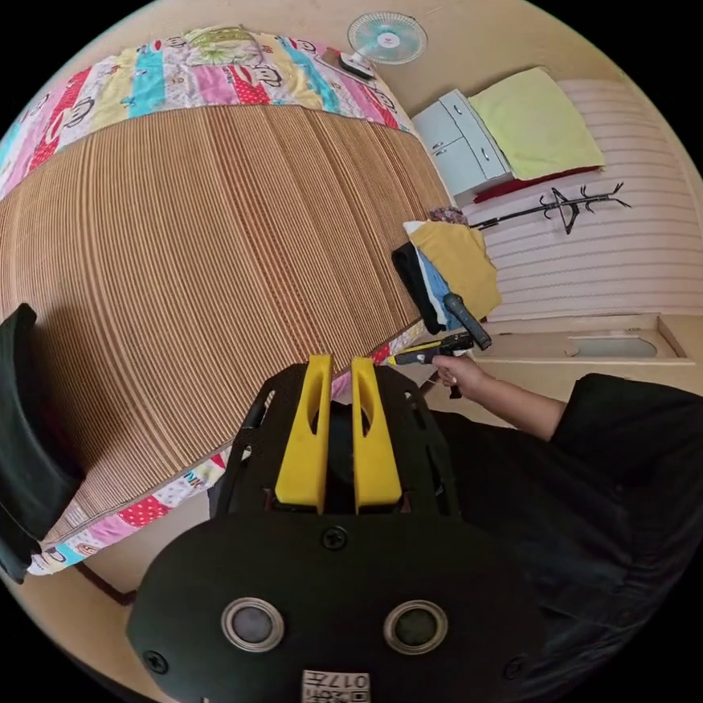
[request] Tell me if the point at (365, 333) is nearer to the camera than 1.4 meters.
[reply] yes
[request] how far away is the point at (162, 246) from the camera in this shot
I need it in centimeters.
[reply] about 33.7 centimeters
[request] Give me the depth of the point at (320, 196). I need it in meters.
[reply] about 0.567 meters
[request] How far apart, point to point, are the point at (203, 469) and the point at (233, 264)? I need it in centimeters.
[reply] about 46.0 centimeters
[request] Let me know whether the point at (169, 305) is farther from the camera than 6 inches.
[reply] yes
